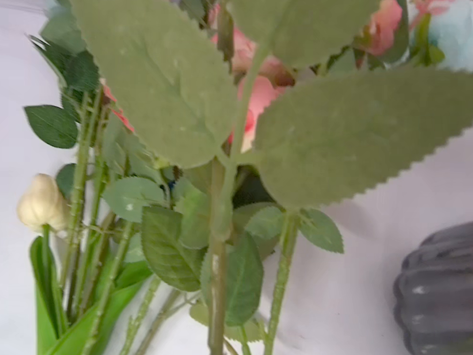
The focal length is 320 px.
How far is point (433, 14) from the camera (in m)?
0.24
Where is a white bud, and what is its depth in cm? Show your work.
Pixel: (42, 203)
Endpoints: (40, 174), (42, 225)
Apparent size = sqrt((42 - 40)^2 + (225 - 174)^2) = 51 px
Actual size: about 3.8 cm
Distance from the camera = focal length * actual size / apparent size = 320 * 3.8 / 51 = 23.8 cm
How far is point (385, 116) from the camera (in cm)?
7.2
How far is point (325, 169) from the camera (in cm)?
7.8
